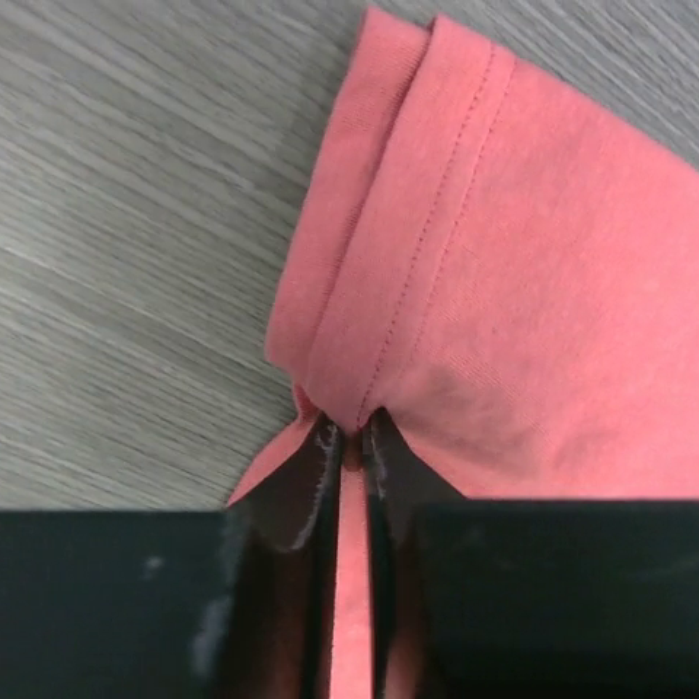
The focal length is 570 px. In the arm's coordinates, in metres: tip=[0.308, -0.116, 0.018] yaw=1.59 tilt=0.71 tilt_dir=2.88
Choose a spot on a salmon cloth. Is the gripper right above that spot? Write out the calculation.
Salmon cloth: pixel (574, 324)
Going straight down, the gripper lands at: (353, 417)
Error right in the picture ≈ 0.062 m
Error up in the picture ≈ 0.024 m
Picture right, in the arm's axes = (cos(yaw), sin(yaw)) = (cos(1.59), sin(1.59)) = (-0.019, 1.000)
Picture up, in the arm's axes = (-sin(yaw), cos(yaw)) = (-1.000, -0.019)
Move = error right × picture right + error up × picture up = 0.062 × (-0.019, 1.000) + 0.024 × (-1.000, -0.019) = (-0.025, 0.062) m
Target = tip + move = (0.308, -0.116) + (-0.025, 0.062) = (0.283, -0.054) m
Length of the move = √((-0.025)² + 0.062²) = 0.067 m
Lined up (within 0.02 m)? 0.067 ≥ 0.02, so no
